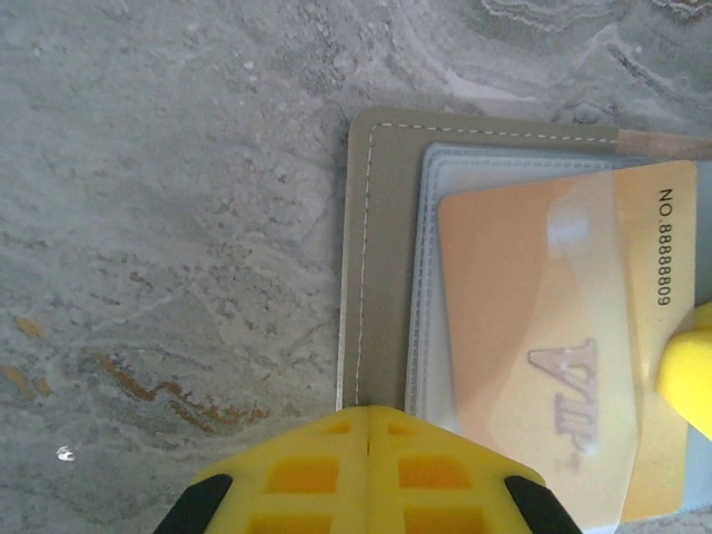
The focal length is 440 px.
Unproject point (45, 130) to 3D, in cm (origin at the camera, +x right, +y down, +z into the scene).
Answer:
(-5.2, -2.3, 7.1)

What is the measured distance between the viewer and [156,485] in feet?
0.280

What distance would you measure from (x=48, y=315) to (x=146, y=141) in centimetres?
3.5

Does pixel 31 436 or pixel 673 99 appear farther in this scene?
pixel 673 99

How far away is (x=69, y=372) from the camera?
0.255 ft

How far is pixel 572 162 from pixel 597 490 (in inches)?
3.06

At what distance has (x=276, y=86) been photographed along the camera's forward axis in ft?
0.265

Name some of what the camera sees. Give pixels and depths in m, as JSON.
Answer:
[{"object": "orange credit card", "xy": [534, 289], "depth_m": 0.093}, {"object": "gray card holder", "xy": [384, 223], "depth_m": 0.088}]

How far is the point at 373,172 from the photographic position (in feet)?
0.284

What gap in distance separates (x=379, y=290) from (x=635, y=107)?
0.079 meters

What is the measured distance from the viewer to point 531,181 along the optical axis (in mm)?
91

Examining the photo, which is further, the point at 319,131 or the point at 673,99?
the point at 673,99

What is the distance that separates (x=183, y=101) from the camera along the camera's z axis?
0.076 m

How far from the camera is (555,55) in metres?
0.097

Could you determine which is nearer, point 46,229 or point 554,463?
point 46,229

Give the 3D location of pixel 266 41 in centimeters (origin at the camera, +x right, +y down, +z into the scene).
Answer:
(-1.7, -4.1, 7.9)

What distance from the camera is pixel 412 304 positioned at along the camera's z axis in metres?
0.091

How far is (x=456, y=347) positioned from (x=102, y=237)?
0.071 m
